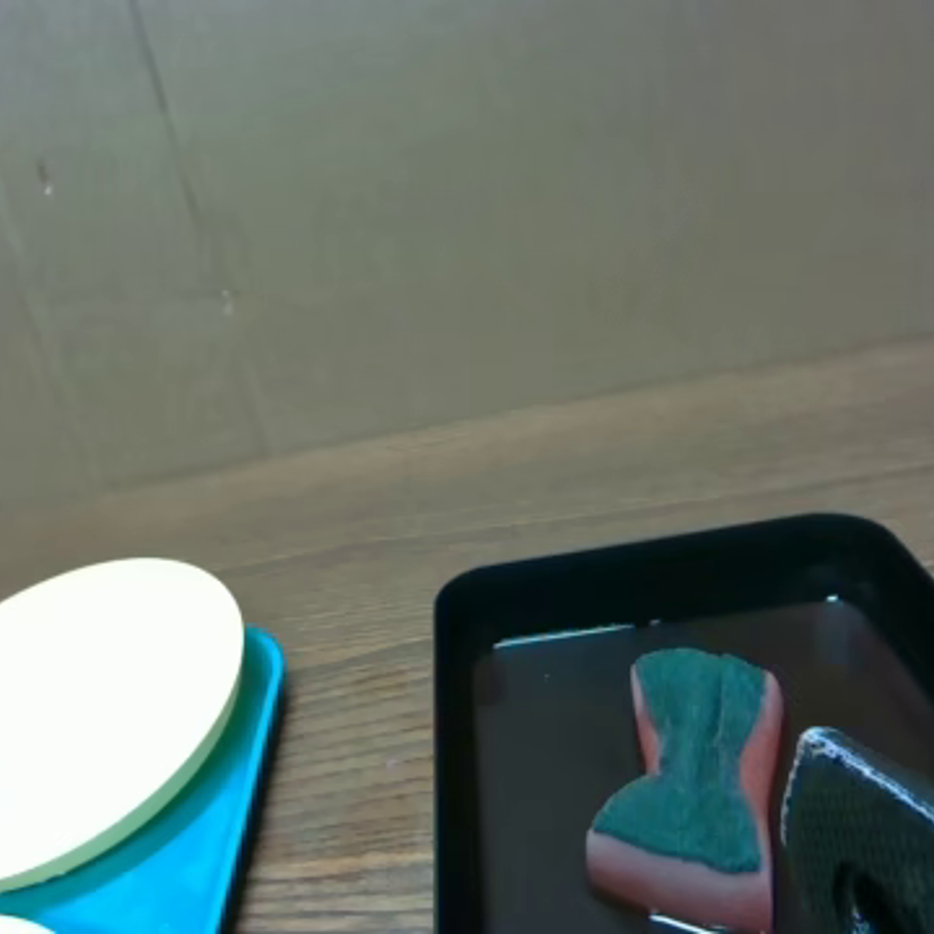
Which is closer to the hand's fingertips, the sponge or the white plate at 84,678?

It would be the sponge.

